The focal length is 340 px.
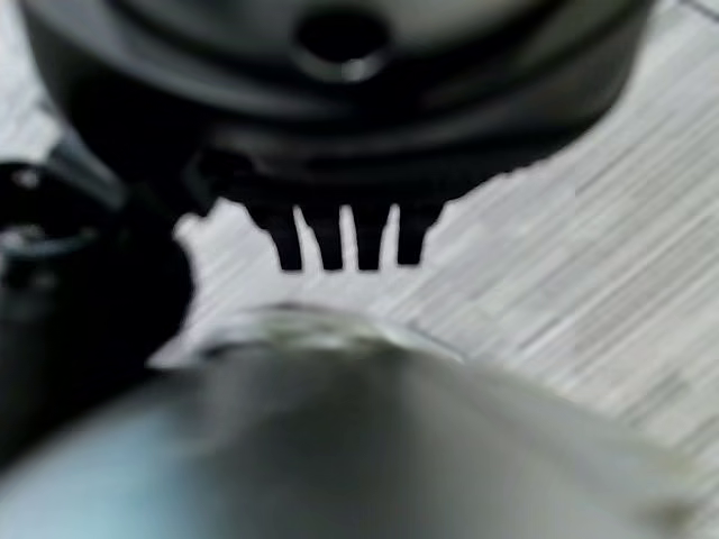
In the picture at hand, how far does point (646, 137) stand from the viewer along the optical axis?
0.58 m

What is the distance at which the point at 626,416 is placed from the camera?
0.53 meters

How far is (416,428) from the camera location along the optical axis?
0.09m

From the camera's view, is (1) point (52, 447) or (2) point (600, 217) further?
(2) point (600, 217)

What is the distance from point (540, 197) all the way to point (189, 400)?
0.68 m

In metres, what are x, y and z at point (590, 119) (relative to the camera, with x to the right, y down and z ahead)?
(0.044, -0.031, 0.065)

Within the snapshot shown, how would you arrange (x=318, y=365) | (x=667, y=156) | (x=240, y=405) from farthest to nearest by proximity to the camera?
1. (x=667, y=156)
2. (x=318, y=365)
3. (x=240, y=405)

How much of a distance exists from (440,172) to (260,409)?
0.194 feet

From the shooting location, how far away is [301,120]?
52 millimetres

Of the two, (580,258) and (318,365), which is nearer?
(318,365)

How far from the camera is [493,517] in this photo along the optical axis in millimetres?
76

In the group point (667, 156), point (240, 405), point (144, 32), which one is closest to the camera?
point (144, 32)

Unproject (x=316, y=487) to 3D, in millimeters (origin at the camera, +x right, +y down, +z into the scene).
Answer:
(-7, 35, 57)

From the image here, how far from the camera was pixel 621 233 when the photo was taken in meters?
0.57

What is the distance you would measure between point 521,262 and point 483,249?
0.223ft

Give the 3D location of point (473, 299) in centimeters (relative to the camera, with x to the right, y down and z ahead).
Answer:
(21.0, 3.4, 61.5)

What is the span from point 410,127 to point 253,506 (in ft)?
0.20

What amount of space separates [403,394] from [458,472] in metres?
0.03

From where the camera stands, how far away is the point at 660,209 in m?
0.56

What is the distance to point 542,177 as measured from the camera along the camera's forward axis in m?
0.62

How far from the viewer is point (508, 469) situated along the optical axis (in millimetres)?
113

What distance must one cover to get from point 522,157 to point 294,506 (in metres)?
0.07

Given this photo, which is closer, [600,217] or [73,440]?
[73,440]
